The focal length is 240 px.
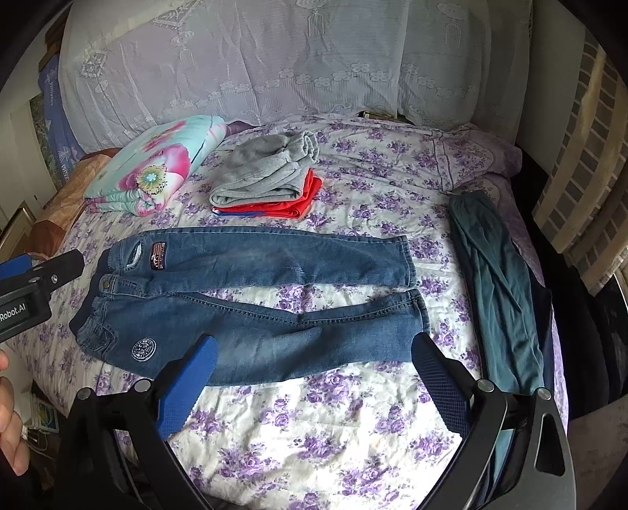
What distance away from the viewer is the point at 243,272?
40.7cm

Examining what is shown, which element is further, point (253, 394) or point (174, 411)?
point (253, 394)

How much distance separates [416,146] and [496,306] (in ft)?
1.561

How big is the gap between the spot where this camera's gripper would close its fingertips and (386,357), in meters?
0.218

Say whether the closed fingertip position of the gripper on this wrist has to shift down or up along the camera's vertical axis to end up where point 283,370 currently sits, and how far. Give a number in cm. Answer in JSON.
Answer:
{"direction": "down", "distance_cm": 10.5}

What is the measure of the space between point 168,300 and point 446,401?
0.440 m

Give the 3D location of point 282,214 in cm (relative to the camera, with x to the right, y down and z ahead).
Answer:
(-7.3, -11.7, 52.2)

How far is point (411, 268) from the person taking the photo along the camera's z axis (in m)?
0.406

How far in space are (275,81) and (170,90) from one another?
0.412 metres

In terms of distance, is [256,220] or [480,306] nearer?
[480,306]

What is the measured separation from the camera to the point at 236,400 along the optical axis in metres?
0.292

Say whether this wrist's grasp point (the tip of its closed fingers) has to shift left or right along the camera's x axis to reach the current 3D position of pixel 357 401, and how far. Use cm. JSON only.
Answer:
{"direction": "right", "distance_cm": 5.8}

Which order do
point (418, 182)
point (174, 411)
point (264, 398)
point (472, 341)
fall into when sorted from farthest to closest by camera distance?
point (418, 182), point (472, 341), point (264, 398), point (174, 411)

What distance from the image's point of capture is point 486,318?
13.58 inches

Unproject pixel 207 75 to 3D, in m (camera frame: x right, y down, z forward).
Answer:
(-0.365, -0.644, 0.561)

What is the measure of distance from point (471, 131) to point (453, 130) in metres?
0.062

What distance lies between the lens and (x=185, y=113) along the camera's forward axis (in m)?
0.676

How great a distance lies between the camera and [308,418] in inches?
11.13

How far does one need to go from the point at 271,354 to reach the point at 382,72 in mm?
717

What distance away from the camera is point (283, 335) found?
33.7 centimetres

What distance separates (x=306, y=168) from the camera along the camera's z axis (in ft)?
1.683

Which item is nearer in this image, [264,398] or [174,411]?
[174,411]

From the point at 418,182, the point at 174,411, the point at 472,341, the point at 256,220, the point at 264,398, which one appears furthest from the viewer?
the point at 418,182

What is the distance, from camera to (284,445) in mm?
255

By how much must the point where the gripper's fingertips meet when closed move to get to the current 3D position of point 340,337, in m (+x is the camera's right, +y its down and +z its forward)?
(0.033, 0.060, 0.190)

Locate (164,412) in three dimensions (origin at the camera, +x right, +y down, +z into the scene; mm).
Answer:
(-53, 51, 61)

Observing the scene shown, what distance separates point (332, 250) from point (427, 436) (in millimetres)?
352
